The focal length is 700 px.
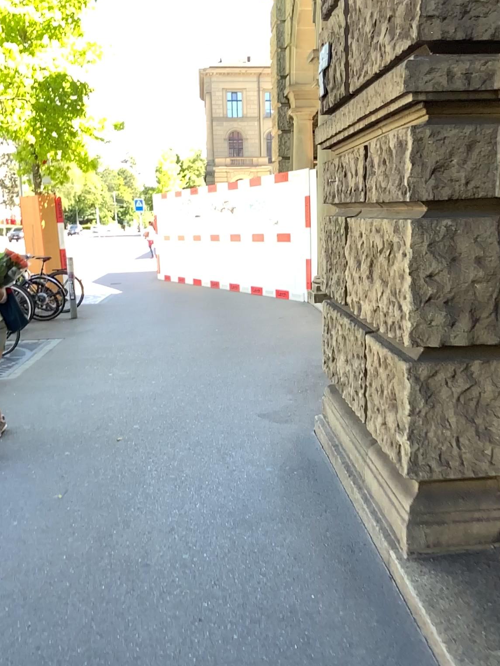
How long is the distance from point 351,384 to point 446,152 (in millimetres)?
1472

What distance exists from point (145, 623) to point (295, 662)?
0.58m

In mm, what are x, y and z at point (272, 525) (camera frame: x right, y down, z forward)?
(103, 872, 3138)

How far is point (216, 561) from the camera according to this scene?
284 cm

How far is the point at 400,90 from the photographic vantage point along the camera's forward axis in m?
2.41

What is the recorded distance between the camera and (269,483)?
12.0 ft

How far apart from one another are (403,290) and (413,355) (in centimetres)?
24

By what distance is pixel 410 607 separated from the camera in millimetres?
2334

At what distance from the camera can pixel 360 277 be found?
316 centimetres

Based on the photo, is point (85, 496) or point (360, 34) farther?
point (85, 496)

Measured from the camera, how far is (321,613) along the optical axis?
2.42 m

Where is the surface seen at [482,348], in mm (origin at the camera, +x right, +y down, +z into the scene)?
(840, 58, 2497)

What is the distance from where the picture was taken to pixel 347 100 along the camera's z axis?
3.16 metres

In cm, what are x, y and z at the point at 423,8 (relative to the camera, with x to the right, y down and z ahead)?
(56, -105, 226)

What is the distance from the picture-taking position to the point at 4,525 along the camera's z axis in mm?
3349

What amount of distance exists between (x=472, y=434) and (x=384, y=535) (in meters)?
0.61

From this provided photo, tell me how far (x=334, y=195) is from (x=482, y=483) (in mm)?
1724

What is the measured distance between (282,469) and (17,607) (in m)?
1.63

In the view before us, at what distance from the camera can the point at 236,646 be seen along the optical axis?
7.45 feet
